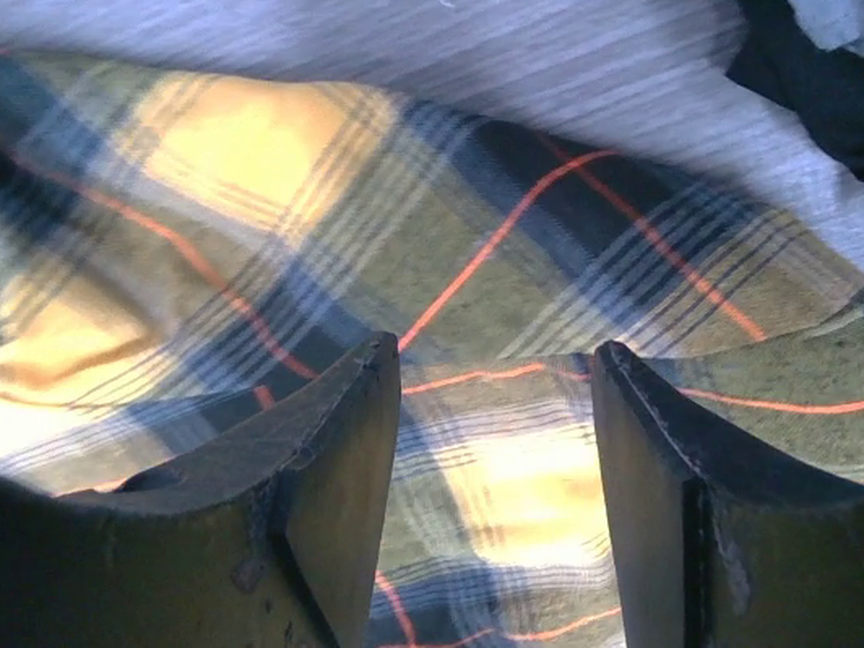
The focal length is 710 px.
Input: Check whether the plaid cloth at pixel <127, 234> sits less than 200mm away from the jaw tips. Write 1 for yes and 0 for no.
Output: 1
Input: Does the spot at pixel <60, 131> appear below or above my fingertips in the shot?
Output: above
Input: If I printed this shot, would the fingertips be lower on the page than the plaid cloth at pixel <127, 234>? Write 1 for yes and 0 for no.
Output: 1
